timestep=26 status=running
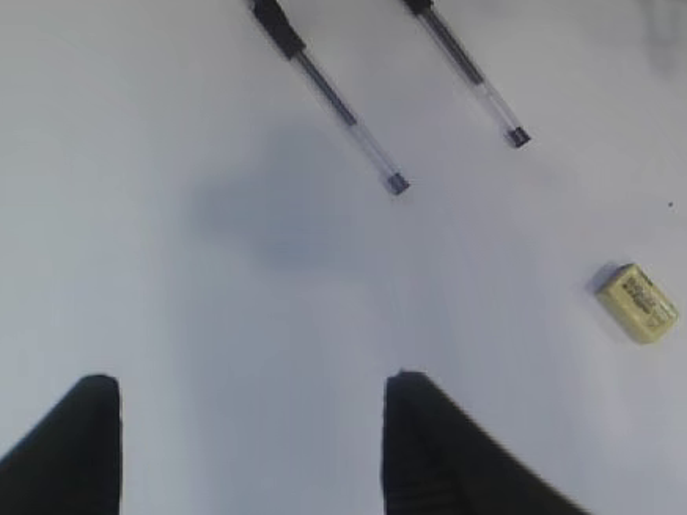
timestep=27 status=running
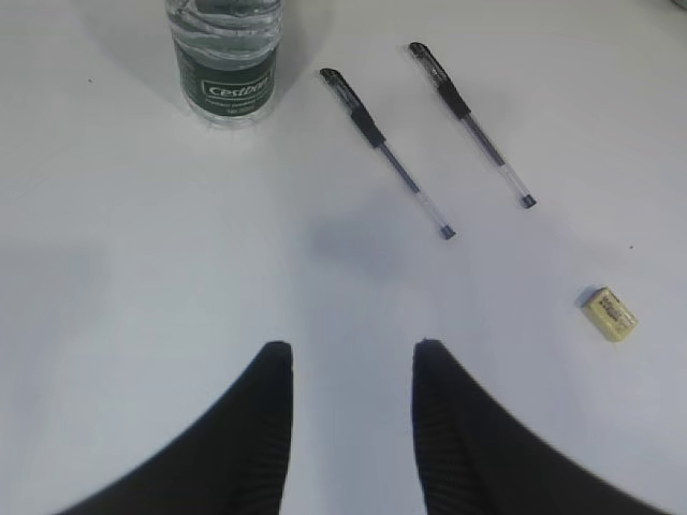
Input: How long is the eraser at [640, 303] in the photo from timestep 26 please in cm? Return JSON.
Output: {"result_cm": 3.5}
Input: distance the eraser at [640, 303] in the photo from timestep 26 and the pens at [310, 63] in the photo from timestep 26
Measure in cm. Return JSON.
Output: {"result_cm": 19.2}
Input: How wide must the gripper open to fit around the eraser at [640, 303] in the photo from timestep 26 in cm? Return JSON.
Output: {"result_cm": 2.3}
